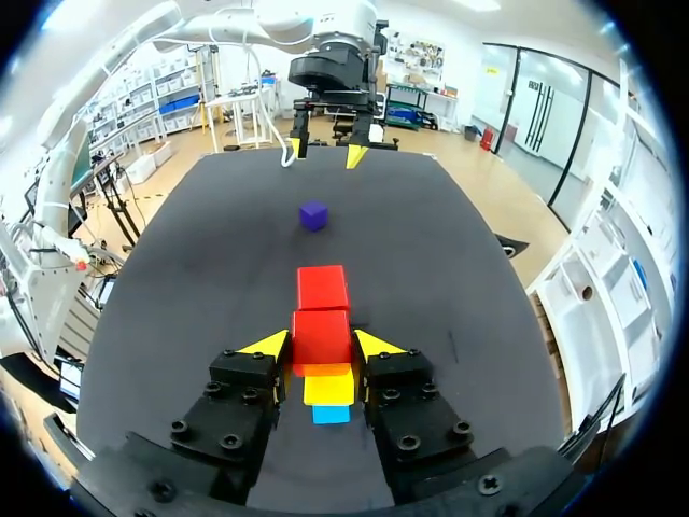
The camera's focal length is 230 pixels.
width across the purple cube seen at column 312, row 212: 4.1 cm
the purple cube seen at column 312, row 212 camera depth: 32.5 cm
